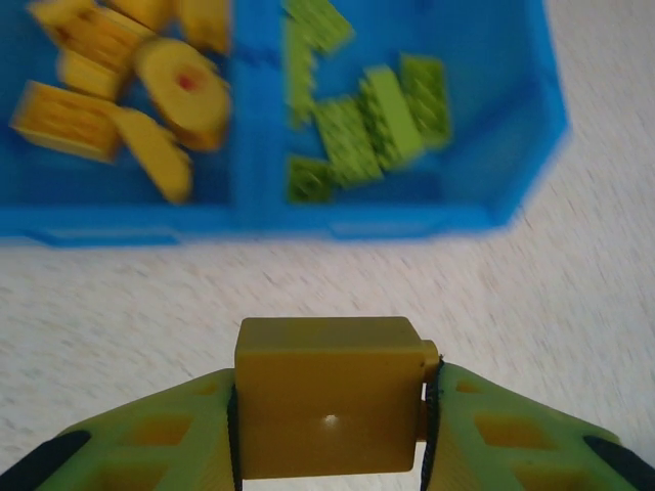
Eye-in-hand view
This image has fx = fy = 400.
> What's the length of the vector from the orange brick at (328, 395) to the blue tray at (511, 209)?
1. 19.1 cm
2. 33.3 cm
1
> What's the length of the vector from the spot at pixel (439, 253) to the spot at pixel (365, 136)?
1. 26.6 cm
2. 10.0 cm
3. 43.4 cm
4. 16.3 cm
2
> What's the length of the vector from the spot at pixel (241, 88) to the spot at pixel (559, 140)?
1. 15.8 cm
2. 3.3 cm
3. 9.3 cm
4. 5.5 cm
1
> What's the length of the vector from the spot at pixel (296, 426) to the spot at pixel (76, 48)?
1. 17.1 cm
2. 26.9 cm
2
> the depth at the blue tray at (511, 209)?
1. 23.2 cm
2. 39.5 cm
1
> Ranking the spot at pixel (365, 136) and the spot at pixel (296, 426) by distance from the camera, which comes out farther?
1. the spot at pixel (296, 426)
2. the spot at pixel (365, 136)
2
